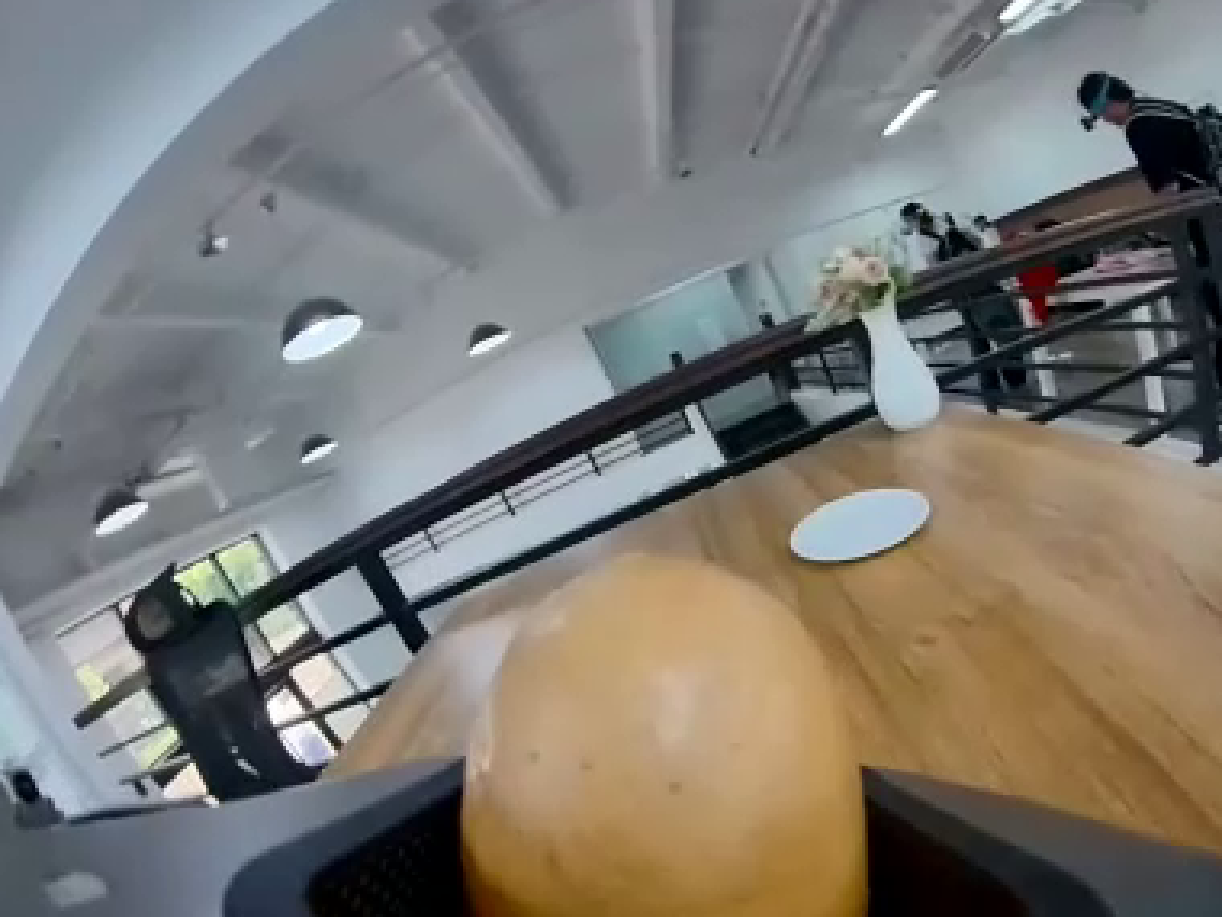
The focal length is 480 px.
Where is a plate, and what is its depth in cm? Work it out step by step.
Pixel: (866, 522)
Endpoints: (792, 548), (926, 503)
Size in the image = √((926 - 792)² + (548 - 503)²) = 141 px
True size ≈ 15.4 cm
Depth = focal length · true size / size in the image = 480 · 15.4 / 141 = 52.4 cm
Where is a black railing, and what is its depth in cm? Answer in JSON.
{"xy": [567, 442], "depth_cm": 98.9}
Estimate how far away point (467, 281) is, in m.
5.871
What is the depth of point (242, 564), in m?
5.864
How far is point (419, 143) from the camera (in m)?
3.266
